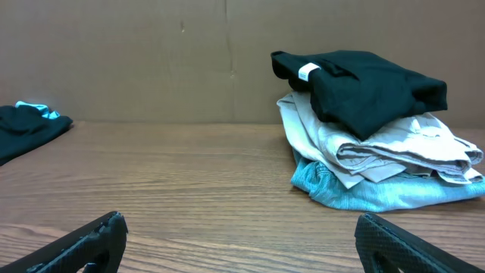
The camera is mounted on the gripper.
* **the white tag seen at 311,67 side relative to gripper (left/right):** Right
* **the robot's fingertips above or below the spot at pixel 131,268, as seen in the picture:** Above
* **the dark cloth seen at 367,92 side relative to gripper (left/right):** Right
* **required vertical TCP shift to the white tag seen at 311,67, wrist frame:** Up by 0.4 inches
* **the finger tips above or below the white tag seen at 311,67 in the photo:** Below
